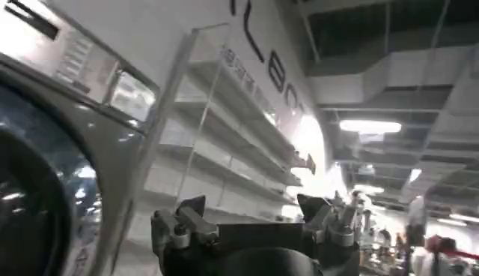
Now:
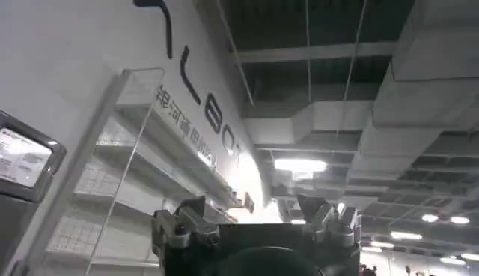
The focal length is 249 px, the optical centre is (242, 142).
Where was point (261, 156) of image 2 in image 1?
[325, 116]
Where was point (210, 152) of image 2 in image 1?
[274, 111]
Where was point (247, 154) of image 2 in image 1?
[310, 115]
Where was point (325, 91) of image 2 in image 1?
[407, 39]
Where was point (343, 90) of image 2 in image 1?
[431, 36]
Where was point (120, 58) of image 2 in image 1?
[189, 17]
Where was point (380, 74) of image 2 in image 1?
out of view
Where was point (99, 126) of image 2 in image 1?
[175, 84]
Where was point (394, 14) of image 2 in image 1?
out of view
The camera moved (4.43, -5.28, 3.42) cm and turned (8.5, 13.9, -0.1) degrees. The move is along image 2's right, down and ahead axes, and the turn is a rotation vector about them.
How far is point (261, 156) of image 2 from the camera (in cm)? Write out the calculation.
Same point in image 1: (325, 116)
Lens distortion: small
Corrected for the turn = (325, 116) rotated by (-8.5, -13.9, 0.1) degrees = (261, 154)
Disparity in y = 154 − 156 = -2 px, too small to triangulate
Depth by eye ≈ 719.3 cm
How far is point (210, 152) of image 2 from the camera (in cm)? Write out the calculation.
Same point in image 1: (274, 111)
Lens distortion: small
Corrected for the turn = (274, 111) rotated by (-8.5, -13.9, 0.1) degrees = (213, 148)
Disparity in y = 148 − 152 = -4 px, too small to triangulate
Depth by eye ≈ 371.7 cm
